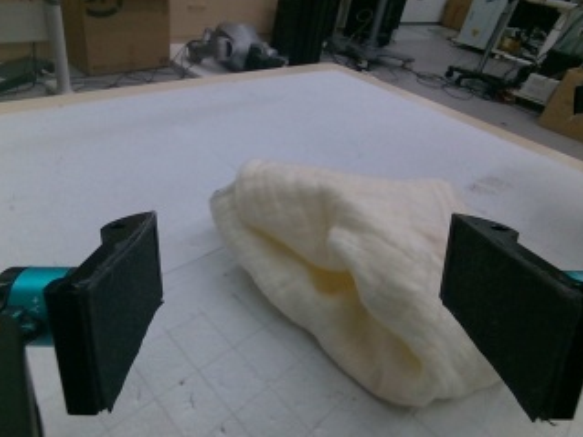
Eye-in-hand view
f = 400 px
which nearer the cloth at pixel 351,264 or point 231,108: the cloth at pixel 351,264
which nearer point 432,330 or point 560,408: point 560,408
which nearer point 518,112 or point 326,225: point 326,225
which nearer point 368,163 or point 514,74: point 368,163
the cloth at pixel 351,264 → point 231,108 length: 0.285 m
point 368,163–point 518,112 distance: 3.201 m
